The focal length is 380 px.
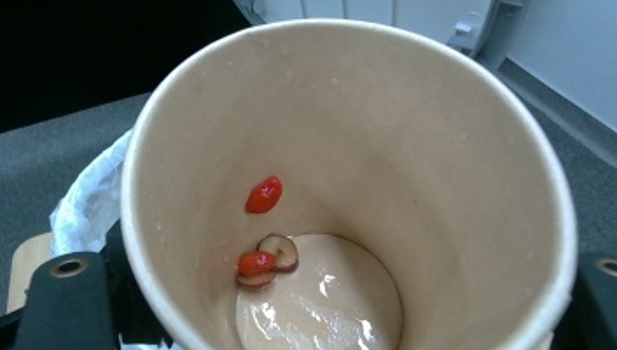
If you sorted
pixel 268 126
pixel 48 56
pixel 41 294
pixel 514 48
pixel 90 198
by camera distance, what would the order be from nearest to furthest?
pixel 41 294
pixel 268 126
pixel 90 198
pixel 48 56
pixel 514 48

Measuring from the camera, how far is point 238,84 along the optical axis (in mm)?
96

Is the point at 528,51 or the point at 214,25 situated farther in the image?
the point at 528,51

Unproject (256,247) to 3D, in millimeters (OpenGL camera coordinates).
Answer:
(-23, -32, -166)

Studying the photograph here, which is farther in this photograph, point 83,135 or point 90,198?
point 83,135

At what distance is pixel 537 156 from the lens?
0.248ft

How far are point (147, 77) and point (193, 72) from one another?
1414mm

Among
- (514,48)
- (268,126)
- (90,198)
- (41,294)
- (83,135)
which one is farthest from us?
(514,48)

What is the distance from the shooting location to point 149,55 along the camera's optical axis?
1272 mm

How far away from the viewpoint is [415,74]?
0.10m

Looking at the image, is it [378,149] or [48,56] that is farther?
[48,56]

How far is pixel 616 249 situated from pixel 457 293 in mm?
1362

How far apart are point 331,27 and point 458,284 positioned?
7.1 centimetres

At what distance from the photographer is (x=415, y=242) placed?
135 millimetres

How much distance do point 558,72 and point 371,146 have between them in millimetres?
1665

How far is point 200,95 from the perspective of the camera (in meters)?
0.09

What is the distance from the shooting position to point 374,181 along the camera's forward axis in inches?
5.54

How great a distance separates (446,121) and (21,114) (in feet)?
5.25

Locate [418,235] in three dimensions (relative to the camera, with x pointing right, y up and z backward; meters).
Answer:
(0.037, -0.020, -0.130)

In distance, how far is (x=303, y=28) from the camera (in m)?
0.09

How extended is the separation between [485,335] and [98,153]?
154.6 cm

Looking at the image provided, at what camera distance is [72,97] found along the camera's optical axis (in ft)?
4.25

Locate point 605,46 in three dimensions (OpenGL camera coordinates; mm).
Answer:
(975, 424, -1295)
